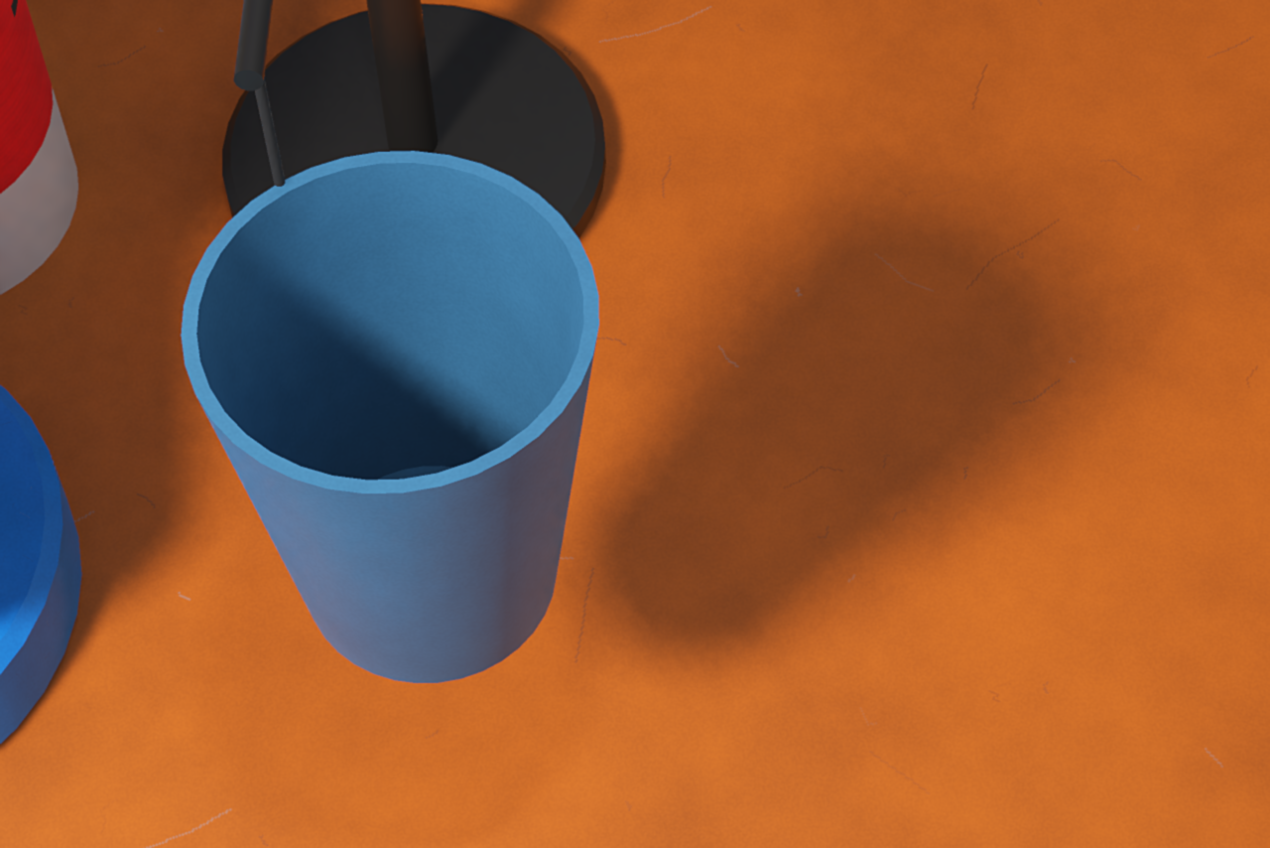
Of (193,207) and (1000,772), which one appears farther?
(193,207)

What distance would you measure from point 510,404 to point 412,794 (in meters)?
0.162

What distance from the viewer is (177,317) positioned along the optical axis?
0.801 meters

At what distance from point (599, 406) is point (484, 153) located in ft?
0.299

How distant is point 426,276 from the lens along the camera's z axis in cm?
57.3

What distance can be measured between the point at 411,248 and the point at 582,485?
0.211m

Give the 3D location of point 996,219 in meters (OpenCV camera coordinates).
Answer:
(0.110, -0.062, 0.816)

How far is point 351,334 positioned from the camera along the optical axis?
582 millimetres

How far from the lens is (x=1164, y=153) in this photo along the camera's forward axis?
32.63 inches

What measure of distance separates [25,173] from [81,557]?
115 millimetres

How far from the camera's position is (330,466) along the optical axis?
1.984ft

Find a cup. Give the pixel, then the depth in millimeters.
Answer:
(401, 380), 598 millimeters

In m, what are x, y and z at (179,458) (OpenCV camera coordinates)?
(-0.131, 0.010, 0.774)

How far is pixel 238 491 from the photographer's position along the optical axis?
0.768 m

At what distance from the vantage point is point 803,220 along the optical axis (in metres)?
0.817

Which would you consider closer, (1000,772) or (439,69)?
(1000,772)

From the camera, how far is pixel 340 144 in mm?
818

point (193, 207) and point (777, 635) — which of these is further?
point (193, 207)
